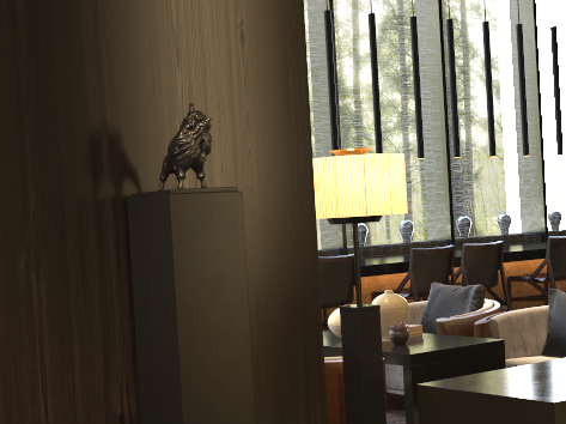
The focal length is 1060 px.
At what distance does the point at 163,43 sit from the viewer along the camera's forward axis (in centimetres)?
319

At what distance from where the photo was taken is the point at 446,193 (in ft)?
37.7

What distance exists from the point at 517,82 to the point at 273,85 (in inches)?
380

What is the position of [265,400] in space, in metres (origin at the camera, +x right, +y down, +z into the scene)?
(-0.06, 0.60, 3.36)

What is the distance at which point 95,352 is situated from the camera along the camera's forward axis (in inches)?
118

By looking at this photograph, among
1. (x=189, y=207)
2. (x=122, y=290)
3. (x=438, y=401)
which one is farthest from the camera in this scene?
(x=438, y=401)

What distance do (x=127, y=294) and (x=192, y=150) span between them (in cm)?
48

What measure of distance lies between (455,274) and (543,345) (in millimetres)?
3314

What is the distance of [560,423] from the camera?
326cm

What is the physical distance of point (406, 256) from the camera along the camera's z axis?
9.87 m

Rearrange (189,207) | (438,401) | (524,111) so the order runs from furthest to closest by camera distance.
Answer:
1. (524,111)
2. (438,401)
3. (189,207)

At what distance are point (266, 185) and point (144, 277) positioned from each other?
1.99 feet

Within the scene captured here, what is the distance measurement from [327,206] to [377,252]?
7351 millimetres

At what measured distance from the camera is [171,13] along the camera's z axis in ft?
10.5

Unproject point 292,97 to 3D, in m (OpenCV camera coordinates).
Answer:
(0.03, -0.37, 3.48)

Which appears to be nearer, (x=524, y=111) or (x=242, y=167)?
(x=242, y=167)

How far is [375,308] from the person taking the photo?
12.4 feet

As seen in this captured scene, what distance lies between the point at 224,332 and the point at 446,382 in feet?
3.59

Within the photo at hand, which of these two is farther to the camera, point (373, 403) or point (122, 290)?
point (373, 403)

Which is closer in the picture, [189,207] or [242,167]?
[189,207]

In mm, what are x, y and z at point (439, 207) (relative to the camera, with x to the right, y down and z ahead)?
(1668, -41, 11591)

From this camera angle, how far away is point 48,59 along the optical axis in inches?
116

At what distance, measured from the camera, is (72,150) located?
2.99 meters
